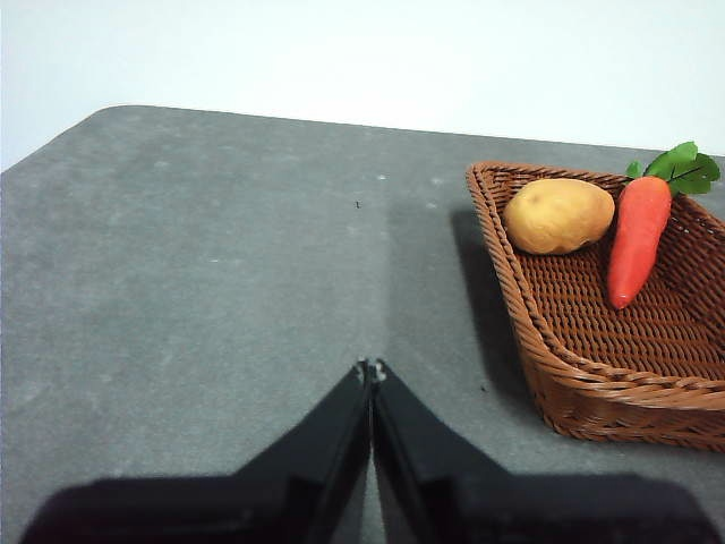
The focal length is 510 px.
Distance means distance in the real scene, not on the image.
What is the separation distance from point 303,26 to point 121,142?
26.8 centimetres

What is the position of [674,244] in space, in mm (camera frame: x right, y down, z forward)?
(249, -23, 425)

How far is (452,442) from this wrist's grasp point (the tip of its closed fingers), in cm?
4.7

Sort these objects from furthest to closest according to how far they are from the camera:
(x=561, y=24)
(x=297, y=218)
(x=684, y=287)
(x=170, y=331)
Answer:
(x=561, y=24) → (x=297, y=218) → (x=684, y=287) → (x=170, y=331)

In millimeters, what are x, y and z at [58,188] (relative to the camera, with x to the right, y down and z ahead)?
(-281, -76, 466)

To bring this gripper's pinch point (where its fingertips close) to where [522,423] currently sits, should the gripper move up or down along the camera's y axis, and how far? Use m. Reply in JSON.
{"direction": "down", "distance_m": 0.057}

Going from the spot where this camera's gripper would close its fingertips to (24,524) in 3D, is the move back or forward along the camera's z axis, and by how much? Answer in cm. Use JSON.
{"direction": "forward", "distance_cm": 7.9}

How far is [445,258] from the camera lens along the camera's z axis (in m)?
0.432

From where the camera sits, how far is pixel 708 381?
9.20 inches

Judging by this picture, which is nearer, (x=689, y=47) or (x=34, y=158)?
(x=34, y=158)

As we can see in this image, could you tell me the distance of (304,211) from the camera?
481 mm

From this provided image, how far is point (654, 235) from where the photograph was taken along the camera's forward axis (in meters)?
0.398

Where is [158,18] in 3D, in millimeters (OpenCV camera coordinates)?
(-267, -318, 648)

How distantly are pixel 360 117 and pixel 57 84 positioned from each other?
0.404 meters

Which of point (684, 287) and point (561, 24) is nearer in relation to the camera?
point (684, 287)

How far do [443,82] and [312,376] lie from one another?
1.757ft

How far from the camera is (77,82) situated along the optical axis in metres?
0.683

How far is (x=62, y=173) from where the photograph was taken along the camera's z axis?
1.616ft

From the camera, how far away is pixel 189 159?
55.9 centimetres

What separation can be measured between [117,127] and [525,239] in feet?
1.651

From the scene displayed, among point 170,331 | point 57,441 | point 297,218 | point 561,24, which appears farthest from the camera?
point 561,24

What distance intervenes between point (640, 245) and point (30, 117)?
0.761m

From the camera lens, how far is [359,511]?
11.3 centimetres

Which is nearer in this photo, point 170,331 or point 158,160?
point 170,331

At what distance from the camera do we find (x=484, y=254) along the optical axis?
1.460ft

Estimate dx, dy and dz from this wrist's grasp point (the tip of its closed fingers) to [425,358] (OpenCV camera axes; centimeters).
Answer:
(3.4, 2.7, 19.1)

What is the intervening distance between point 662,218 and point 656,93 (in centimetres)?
42.4
